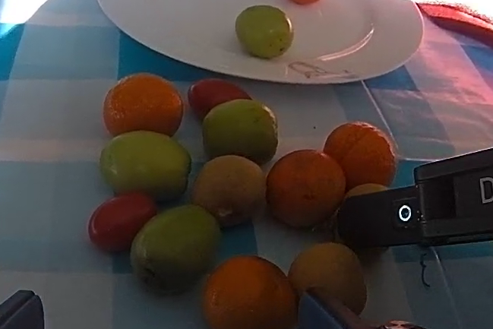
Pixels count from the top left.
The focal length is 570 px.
Would you mind estimating how wide the green fruit at (175, 247) is? -> about 3.4 centimeters
Judging from the image, how far is the green fruit at (175, 247) from the orange fruit at (248, 295)? -> about 3.0 centimeters
How far away from the viewer does the green fruit at (175, 247) sit? -> about 19.0 centimeters
